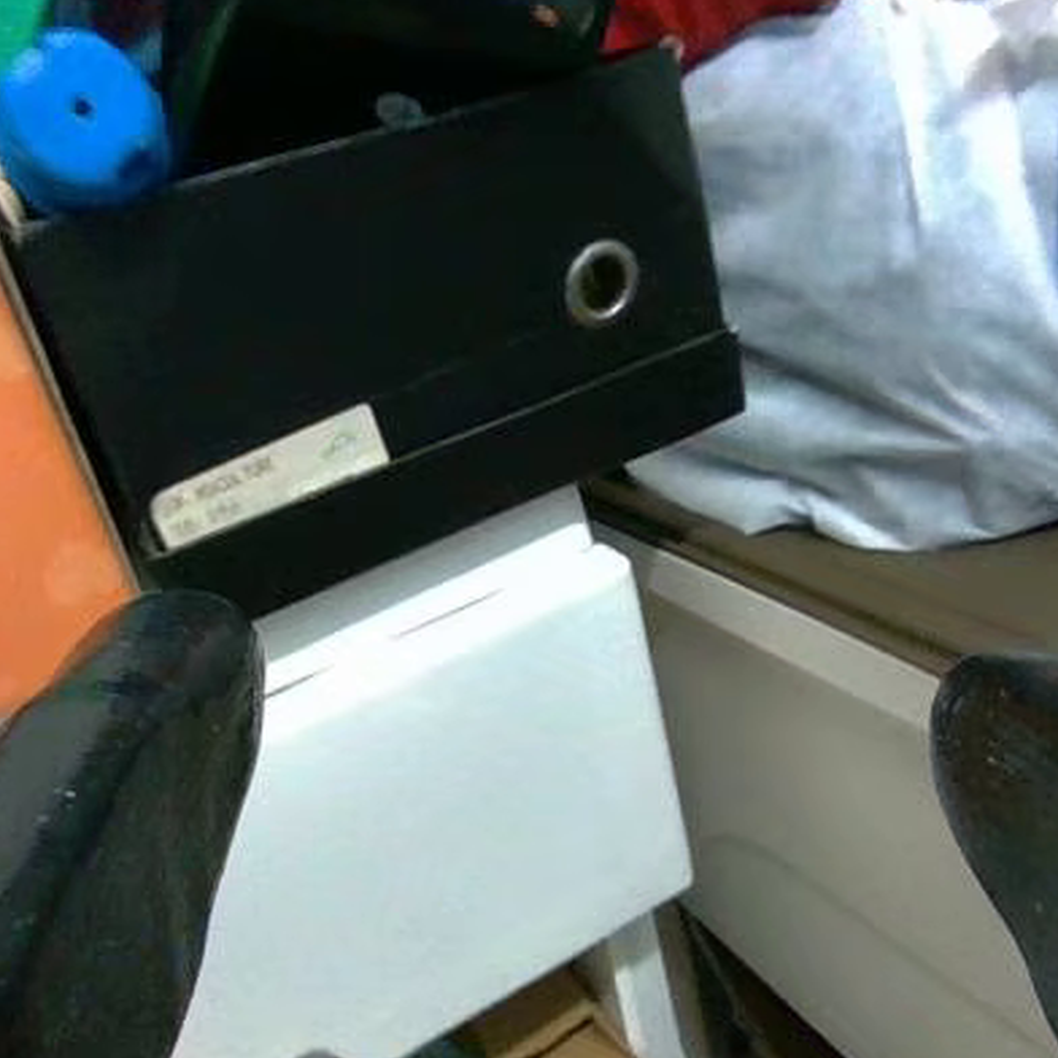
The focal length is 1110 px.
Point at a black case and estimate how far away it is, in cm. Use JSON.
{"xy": [381, 271], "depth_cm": 30.7}
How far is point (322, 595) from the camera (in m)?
0.349
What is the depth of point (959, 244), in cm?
37.5
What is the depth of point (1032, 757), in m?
0.085
